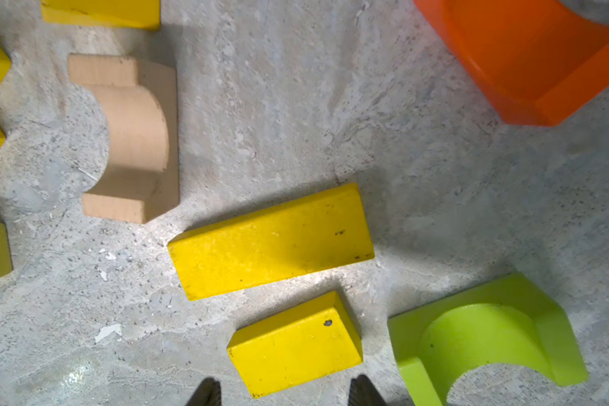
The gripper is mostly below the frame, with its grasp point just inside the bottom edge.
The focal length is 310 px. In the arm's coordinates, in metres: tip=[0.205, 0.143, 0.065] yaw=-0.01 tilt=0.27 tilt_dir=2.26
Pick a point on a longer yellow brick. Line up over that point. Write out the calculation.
Longer yellow brick: at (270, 241)
Going straight down, the gripper lands at: (300, 288)
Gap right in the image ≈ -0.012 m
Gap up in the image ≈ 0.028 m
Image right, in the arm's axes = (cos(yaw), sin(yaw)) = (cos(-0.01), sin(-0.01)) = (1.000, -0.010)
Image up, in the arm's axes = (-sin(yaw), cos(yaw)) = (0.010, 1.000)
Move = gap right * image right + gap up * image up = -0.012 * (1.000, -0.010) + 0.028 * (0.010, 1.000) = (-0.012, 0.028) m
Goal = tip + move = (0.205, 0.143) + (-0.012, 0.028) = (0.193, 0.171) m
Distance to move = sqrt((-0.012)^2 + 0.028^2) = 0.030 m
Lined up to begin with (within 0.02 m)? 0.030 >= 0.02, so no
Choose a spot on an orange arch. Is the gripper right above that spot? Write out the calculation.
Orange arch: at (523, 36)
Going straight down, the gripper lands at: (300, 288)
Gap right in the image ≈ 0.073 m
Gap up in the image ≈ 0.101 m
Image right, in the arm's axes = (cos(yaw), sin(yaw)) = (cos(-0.01), sin(-0.01)) = (1.000, -0.010)
Image up, in the arm's axes = (-sin(yaw), cos(yaw)) = (0.010, 1.000)
Move = gap right * image right + gap up * image up = 0.073 * (1.000, -0.010) + 0.101 * (0.010, 1.000) = (0.074, 0.100) m
Goal = tip + move = (0.205, 0.143) + (0.074, 0.100) = (0.279, 0.243) m
Distance to move = sqrt(0.074^2 + 0.100^2) = 0.124 m
Lined up (within 0.02 m)? 0.124 >= 0.02, so no
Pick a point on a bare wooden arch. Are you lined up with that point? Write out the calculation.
Bare wooden arch: at (133, 138)
Going straight down, the gripper lands at: (300, 288)
Gap right in the image ≈ -0.073 m
Gap up in the image ≈ 0.068 m
Image right, in the arm's axes = (cos(yaw), sin(yaw)) = (cos(-0.01), sin(-0.01)) = (1.000, -0.010)
Image up, in the arm's axes = (-sin(yaw), cos(yaw)) = (0.010, 1.000)
Move = gap right * image right + gap up * image up = -0.073 * (1.000, -0.010) + 0.068 * (0.010, 1.000) = (-0.072, 0.069) m
Goal = tip + move = (0.205, 0.143) + (-0.072, 0.069) = (0.133, 0.212) m
Distance to move = sqrt((-0.072)^2 + 0.069^2) = 0.100 m
Lined up (within 0.02 m)? 0.100 >= 0.02, so no
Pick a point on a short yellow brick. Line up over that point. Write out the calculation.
Short yellow brick: at (294, 344)
Going straight down, the gripper lands at: (300, 288)
Gap right in the image ≈ -0.001 m
Gap up in the image ≈ -0.021 m
Image right, in the arm's axes = (cos(yaw), sin(yaw)) = (cos(-0.01), sin(-0.01)) = (1.000, -0.010)
Image up, in the arm's axes = (-sin(yaw), cos(yaw)) = (0.010, 1.000)
Move = gap right * image right + gap up * image up = -0.001 * (1.000, -0.010) + (-0.021) * (0.010, 1.000) = (-0.001, -0.021) m
Goal = tip + move = (0.205, 0.143) + (-0.001, -0.021) = (0.204, 0.122) m
Distance to move = sqrt((-0.001)^2 + (-0.021)^2) = 0.021 m
Lined up to begin with (within 0.02 m)? 0.021 >= 0.02, so no
